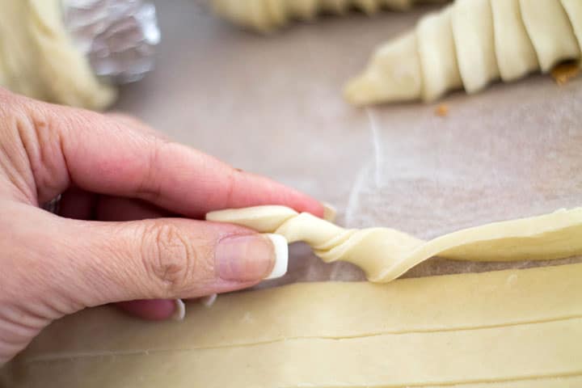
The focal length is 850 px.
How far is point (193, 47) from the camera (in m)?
0.33
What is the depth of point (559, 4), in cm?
23.7
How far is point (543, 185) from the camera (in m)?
0.23
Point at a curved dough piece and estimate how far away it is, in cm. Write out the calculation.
Pixel: (437, 55)
Opposite edges: (436, 13), (440, 95)
Size in the image = √((440 - 436)² + (95 - 13)²) = 82 px
Real size ≈ 2.5 cm
Distance = focal length · real size / size in the image = 850 · 2.5 / 82 = 25.9 cm
